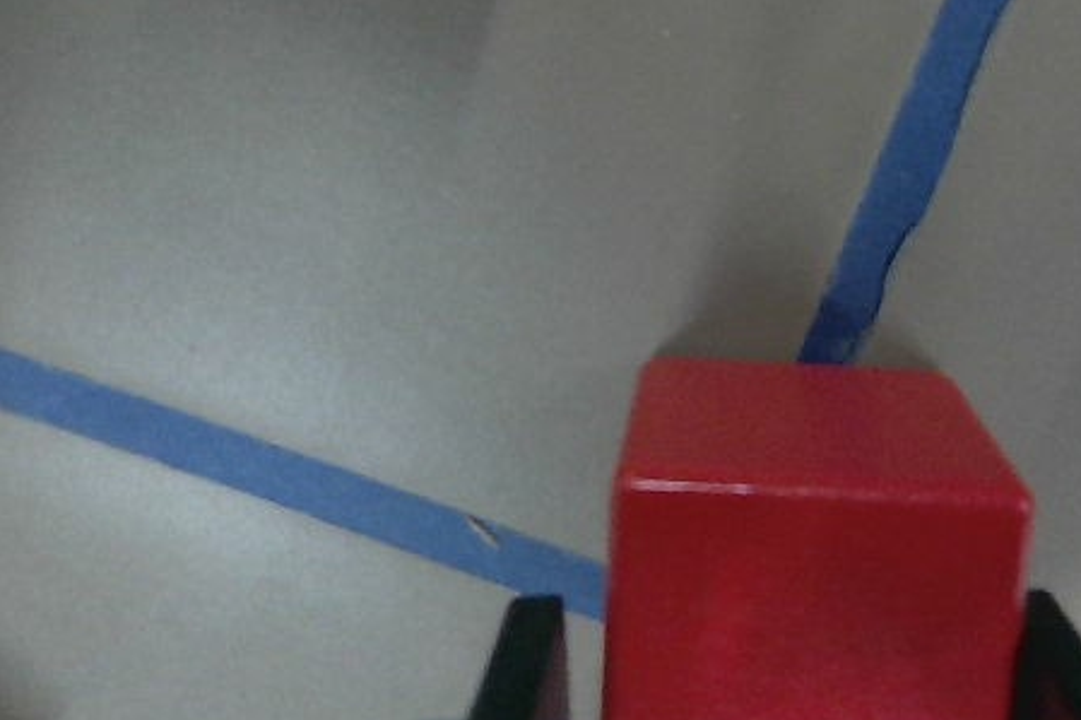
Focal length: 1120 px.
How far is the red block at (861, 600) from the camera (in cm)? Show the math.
Physical span ≈ 4.8 cm
Edges: (611, 590), (1023, 607)
Apparent span = √((1023 - 611)² + (607 - 590)²) = 412 px
Distance from the camera = focal length × physical span / apparent span = 1120 × 4.8 / 412 = 13.0 cm
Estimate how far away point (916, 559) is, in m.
0.130
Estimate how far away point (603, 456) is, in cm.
18.1
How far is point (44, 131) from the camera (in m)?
0.175
